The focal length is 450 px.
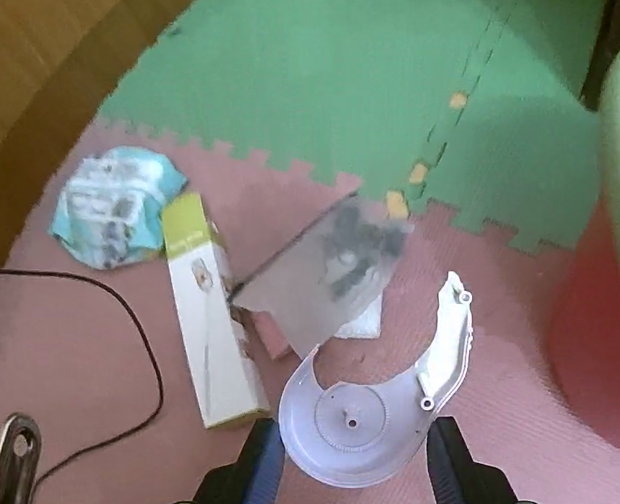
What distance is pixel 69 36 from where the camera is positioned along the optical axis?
0.55 meters

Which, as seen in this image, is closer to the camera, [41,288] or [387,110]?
[387,110]

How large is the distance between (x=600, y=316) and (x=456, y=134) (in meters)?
0.30

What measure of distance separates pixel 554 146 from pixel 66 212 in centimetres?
58.0

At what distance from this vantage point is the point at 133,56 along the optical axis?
69.7 centimetres

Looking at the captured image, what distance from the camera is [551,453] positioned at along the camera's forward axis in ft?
0.97

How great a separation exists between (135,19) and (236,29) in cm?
18.8

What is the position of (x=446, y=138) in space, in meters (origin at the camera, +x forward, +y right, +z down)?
(0.449, 0.141, -0.124)

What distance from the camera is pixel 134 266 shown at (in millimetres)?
498

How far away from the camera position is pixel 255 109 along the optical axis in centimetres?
54.9

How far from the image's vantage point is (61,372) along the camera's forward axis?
1.560 ft

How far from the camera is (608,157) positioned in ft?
0.42

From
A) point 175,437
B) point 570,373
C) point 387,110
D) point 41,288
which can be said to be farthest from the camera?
point 41,288

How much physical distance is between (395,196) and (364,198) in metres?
0.03

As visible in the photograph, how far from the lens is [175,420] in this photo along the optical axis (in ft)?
1.33

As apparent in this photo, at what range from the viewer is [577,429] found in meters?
0.29

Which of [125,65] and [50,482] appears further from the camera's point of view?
[125,65]

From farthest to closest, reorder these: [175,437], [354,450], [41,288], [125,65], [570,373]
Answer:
[125,65]
[41,288]
[175,437]
[570,373]
[354,450]

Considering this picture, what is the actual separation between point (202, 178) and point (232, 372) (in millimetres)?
258

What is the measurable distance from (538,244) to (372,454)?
332 mm

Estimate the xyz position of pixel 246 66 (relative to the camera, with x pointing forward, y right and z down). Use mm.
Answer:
(597, -95, -268)

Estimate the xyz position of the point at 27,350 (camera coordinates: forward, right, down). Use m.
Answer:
(0.512, -0.392, 0.117)

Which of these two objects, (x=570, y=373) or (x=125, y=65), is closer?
(x=570, y=373)
